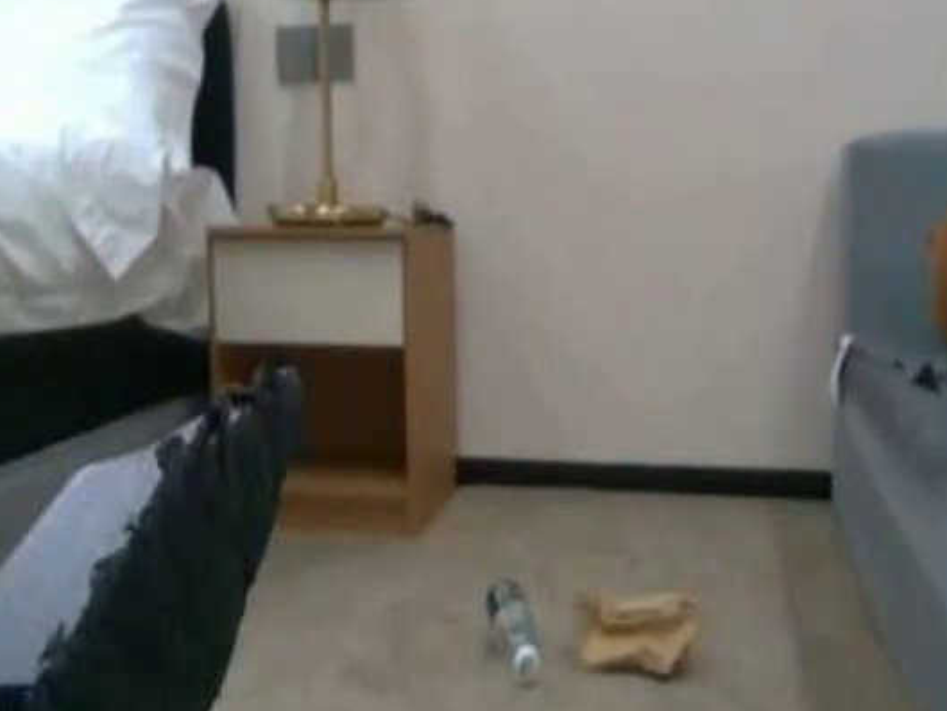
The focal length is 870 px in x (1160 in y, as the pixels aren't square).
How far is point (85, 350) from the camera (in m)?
1.412
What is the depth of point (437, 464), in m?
1.805
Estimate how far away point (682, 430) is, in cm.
189.1
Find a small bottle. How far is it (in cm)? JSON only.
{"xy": [509, 627], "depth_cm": 119.3}
